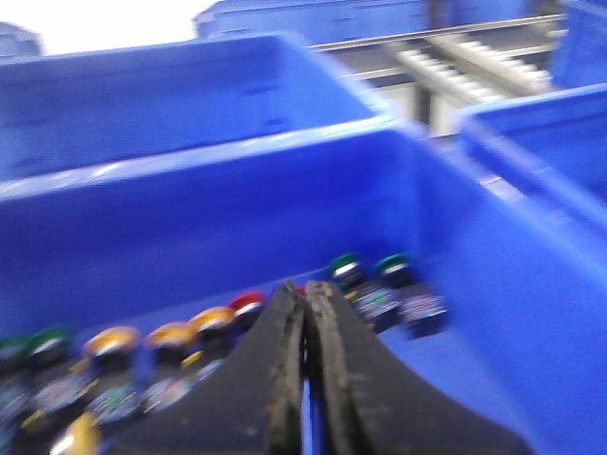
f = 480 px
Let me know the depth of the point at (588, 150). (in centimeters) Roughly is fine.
54
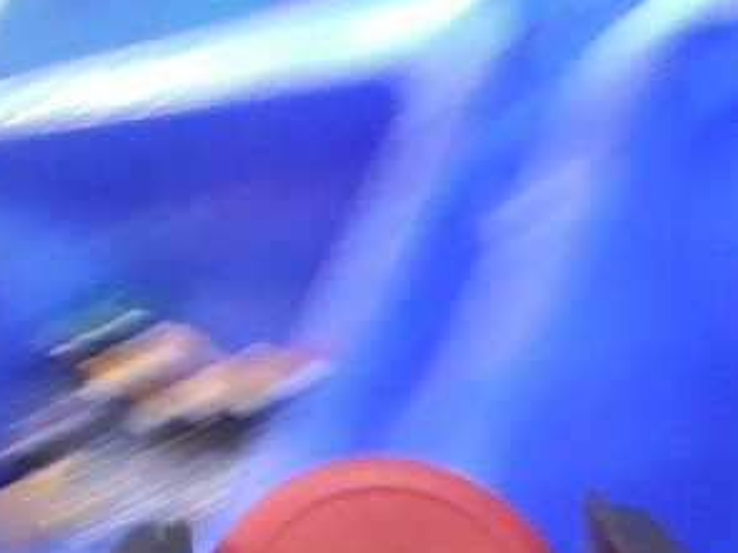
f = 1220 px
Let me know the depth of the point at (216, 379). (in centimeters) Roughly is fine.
52
